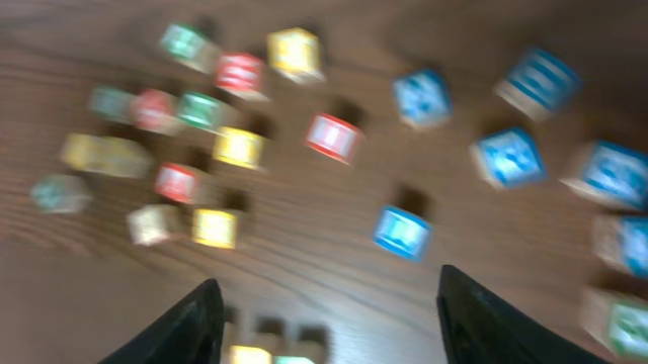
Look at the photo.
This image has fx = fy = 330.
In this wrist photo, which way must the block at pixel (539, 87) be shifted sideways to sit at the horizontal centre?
left
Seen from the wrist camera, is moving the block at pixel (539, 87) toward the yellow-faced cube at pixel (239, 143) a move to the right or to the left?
left
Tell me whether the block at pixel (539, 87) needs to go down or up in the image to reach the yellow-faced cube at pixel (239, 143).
down
